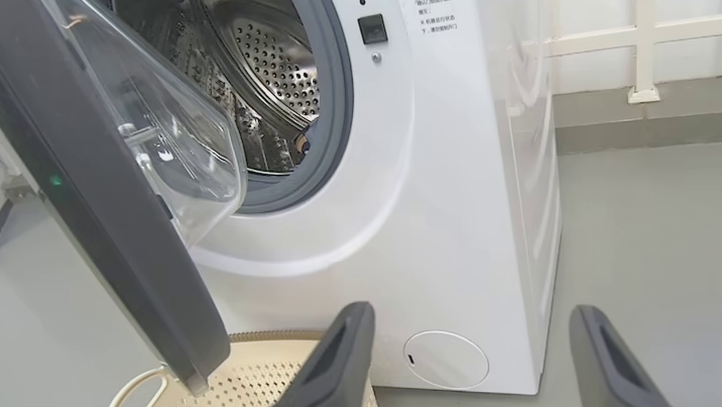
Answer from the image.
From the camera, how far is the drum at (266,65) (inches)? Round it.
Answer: 30
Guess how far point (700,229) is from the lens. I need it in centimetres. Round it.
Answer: 71
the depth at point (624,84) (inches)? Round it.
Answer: 39
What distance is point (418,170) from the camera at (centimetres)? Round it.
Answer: 44
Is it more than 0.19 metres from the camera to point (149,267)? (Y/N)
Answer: Y
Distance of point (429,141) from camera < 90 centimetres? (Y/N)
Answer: Y
